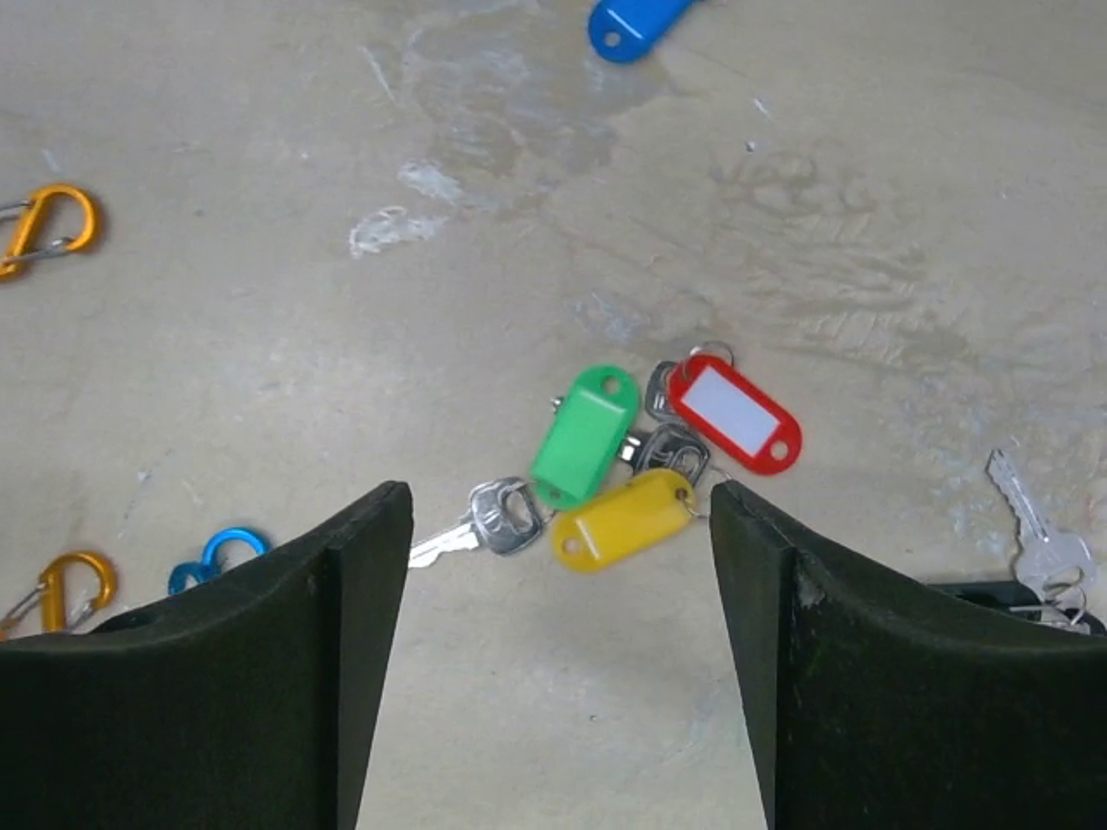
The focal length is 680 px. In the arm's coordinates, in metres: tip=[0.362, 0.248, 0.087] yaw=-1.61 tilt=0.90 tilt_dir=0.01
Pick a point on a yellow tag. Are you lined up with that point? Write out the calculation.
Yellow tag: pixel (640, 514)
Where the gripper would land if lowered straight down: (574, 474)
Offset right in the image ≈ 0.021 m
Offset up in the image ≈ -0.012 m
Image right, in the arm's axes = (cos(yaw), sin(yaw)) = (cos(-1.61), sin(-1.61)) = (-0.039, -0.999)
Image up, in the arm's axes = (-sin(yaw), cos(yaw)) = (0.999, -0.039)
Move = offset right · image right + offset up · image up = 0.021 · (-0.039, -0.999) + (-0.012) · (0.999, -0.039) = (-0.013, -0.021) m
New position = tip + move = (0.362, 0.248) + (-0.013, -0.021) = (0.349, 0.227) m
Length of the move = √((-0.013)² + (-0.021)²) = 0.025 m
Lined up (within 0.02 m)? 0.025 ≥ 0.02, so no
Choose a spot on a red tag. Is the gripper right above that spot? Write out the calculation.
Red tag: pixel (744, 422)
Where the gripper would land if lowered straight down: (574, 474)
Offset right in the image ≈ 0.054 m
Offset up in the image ≈ 0.017 m
Image right, in the arm's axes = (cos(yaw), sin(yaw)) = (cos(-1.61), sin(-1.61)) = (-0.039, -0.999)
Image up, in the arm's axes = (-sin(yaw), cos(yaw)) = (0.999, -0.039)
Move = offset right · image right + offset up · image up = 0.054 · (-0.039, -0.999) + 0.017 · (0.999, -0.039) = (0.015, -0.055) m
New position = tip + move = (0.362, 0.248) + (0.015, -0.055) = (0.377, 0.193) m
Length of the move = √(0.015² + (-0.055)²) = 0.057 m
Lined up (within 0.02 m)? 0.057 ≥ 0.02, so no
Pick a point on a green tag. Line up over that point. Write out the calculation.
Green tag: pixel (594, 419)
Where the gripper would land if lowered straight down: (574, 474)
Offset right in the image ≈ 0.006 m
Offset up in the image ≈ 0.018 m
Image right, in the arm's axes = (cos(yaw), sin(yaw)) = (cos(-1.61), sin(-1.61)) = (-0.039, -0.999)
Image up, in the arm's axes = (-sin(yaw), cos(yaw)) = (0.999, -0.039)
Move = offset right · image right + offset up · image up = 0.006 · (-0.039, -0.999) + 0.018 · (0.999, -0.039) = (0.018, -0.007) m
New position = tip + move = (0.362, 0.248) + (0.018, -0.007) = (0.380, 0.241) m
Length of the move = √(0.018² + (-0.007)²) = 0.019 m
Already lined up (within 0.02 m)? 0.019 < 0.02, so yes
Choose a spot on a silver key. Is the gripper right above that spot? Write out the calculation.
Silver key: pixel (1055, 552)
Where the gripper would land if lowered straight down: (574, 474)
Offset right in the image ≈ 0.155 m
Offset up in the image ≈ -0.025 m
Image right, in the arm's axes = (cos(yaw), sin(yaw)) = (cos(-1.61), sin(-1.61)) = (-0.039, -0.999)
Image up, in the arm's axes = (-sin(yaw), cos(yaw)) = (0.999, -0.039)
Move = offset right · image right + offset up · image up = 0.155 · (-0.039, -0.999) + (-0.025) · (0.999, -0.039) = (-0.031, -0.154) m
New position = tip + move = (0.362, 0.248) + (-0.031, -0.154) = (0.331, 0.094) m
Length of the move = √((-0.031)² + (-0.154)²) = 0.157 m
Lined up (within 0.02 m)? 0.157 ≥ 0.02, so no
